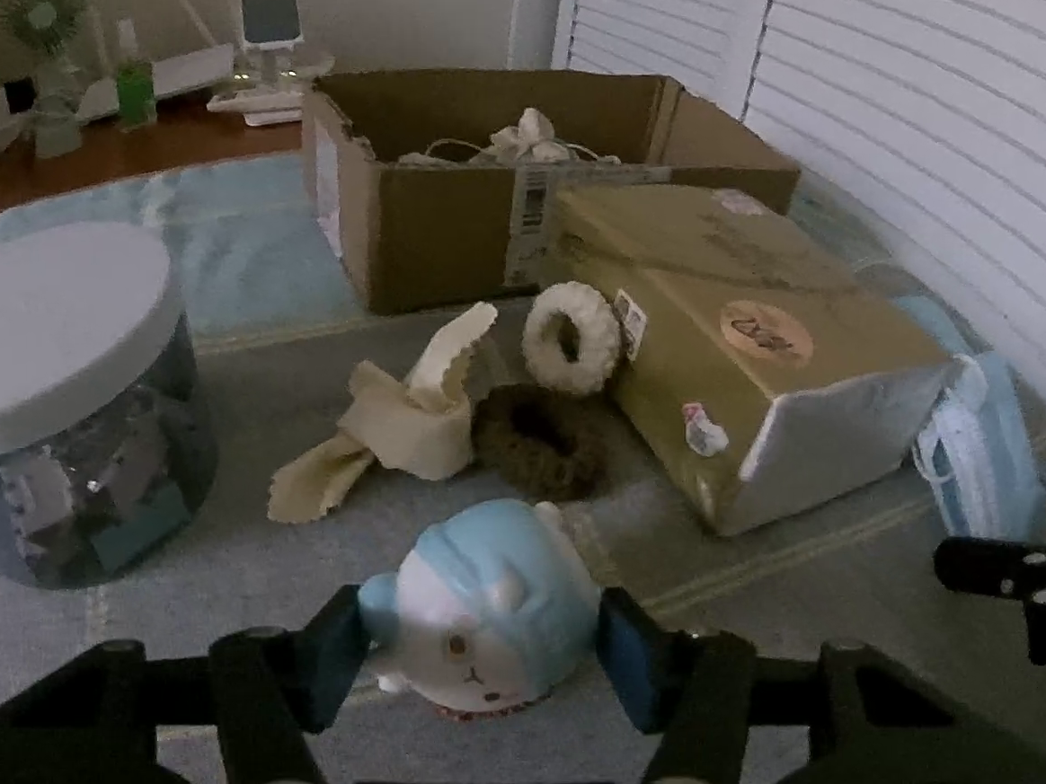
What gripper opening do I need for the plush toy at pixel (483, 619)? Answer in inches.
2.0 inches
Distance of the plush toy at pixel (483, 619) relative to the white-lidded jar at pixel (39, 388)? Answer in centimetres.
11.1 centimetres
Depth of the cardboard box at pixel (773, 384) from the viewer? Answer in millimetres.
163 millimetres
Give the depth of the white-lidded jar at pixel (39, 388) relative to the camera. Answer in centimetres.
12.8 centimetres
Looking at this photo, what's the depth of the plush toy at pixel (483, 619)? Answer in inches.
5.0 inches
